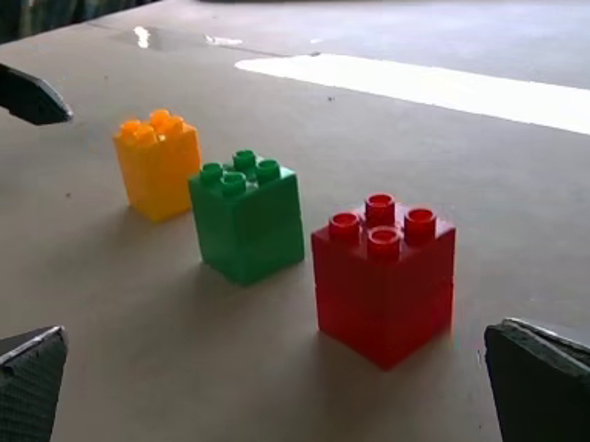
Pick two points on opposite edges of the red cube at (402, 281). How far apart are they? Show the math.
Actual size ~ 4.3 cm
Edges: (315, 281), (454, 281)
Apparent size = 454 - 315 = 139 px
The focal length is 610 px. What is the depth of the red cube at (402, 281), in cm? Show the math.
Distance from the camera = focal length * actual size / apparent size = 610 * 4.3 / 139 = 18.9 cm
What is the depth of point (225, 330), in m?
0.22
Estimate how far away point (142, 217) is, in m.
0.30
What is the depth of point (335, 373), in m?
0.19
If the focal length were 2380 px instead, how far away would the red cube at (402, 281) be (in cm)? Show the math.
Distance from the camera = focal length * actual size / apparent size = 2380 * 4.3 / 139 = 73.6 cm
